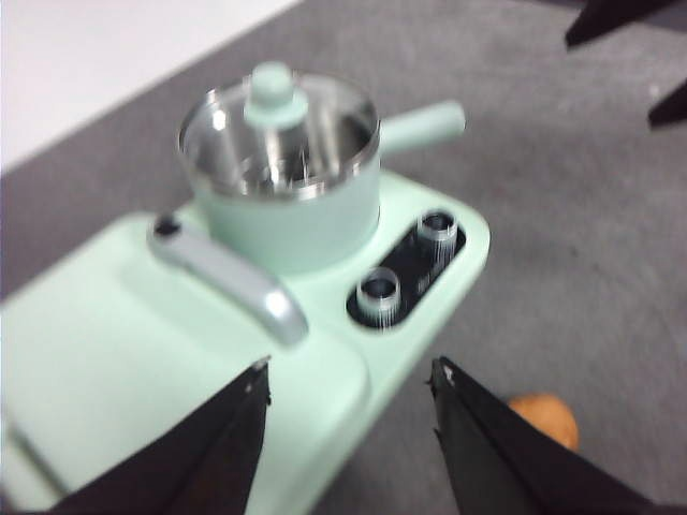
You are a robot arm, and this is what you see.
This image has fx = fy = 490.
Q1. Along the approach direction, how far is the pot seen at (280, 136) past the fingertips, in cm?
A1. 28.1 centimetres

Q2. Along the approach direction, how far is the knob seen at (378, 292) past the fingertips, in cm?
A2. 22.8 centimetres

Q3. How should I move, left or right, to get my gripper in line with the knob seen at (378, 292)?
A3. Right

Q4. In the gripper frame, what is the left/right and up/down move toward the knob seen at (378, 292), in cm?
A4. Right by 1.9 centimetres, then down by 8.1 centimetres

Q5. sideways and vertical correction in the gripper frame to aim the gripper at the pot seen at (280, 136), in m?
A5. Left by 0.056 metres, then up by 0.027 metres

